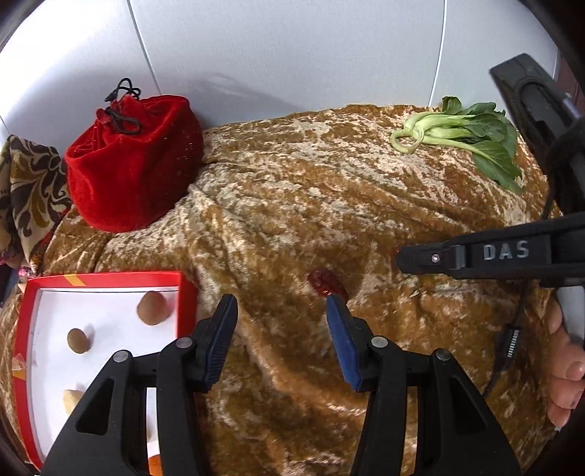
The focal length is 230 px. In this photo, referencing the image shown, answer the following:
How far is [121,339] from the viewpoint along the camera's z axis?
5.26 inches

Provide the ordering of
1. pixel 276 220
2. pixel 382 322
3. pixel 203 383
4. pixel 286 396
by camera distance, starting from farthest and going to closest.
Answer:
pixel 276 220
pixel 382 322
pixel 286 396
pixel 203 383

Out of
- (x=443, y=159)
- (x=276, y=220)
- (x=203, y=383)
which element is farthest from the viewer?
(x=443, y=159)

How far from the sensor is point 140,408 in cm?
4.9

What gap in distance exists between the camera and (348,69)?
219 mm

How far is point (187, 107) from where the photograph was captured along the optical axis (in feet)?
0.613

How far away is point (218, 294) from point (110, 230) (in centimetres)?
15.0

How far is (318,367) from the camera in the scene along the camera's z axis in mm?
124

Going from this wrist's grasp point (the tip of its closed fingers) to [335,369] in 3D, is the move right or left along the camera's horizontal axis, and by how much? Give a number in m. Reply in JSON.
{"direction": "right", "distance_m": 0.035}

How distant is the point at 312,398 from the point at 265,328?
5.5 cm

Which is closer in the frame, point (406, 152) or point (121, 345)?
point (121, 345)

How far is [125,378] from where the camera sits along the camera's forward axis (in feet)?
0.164

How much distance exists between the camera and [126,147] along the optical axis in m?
0.142

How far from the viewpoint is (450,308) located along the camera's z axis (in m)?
0.127

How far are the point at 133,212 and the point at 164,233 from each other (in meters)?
0.036

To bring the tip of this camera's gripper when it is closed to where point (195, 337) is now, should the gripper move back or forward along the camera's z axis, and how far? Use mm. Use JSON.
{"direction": "back", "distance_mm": 53}

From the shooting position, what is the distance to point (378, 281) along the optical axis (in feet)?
0.495

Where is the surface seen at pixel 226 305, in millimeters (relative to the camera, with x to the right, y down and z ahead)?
(-26, 30, 99)

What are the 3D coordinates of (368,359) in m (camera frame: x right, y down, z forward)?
(0.031, 0.043, 0.069)

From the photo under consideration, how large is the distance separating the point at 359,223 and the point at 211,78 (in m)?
0.244

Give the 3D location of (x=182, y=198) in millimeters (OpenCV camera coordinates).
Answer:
(-100, -42, 208)

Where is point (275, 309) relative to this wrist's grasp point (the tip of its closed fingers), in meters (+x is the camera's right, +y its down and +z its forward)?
(-0.004, 0.012, 0.017)

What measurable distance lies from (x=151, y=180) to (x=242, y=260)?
10.7cm

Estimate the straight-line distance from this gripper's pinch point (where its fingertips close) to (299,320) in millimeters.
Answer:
26

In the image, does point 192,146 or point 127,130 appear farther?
point 192,146

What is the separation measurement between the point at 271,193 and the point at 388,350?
0.155m

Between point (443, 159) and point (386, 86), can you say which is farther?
point (386, 86)
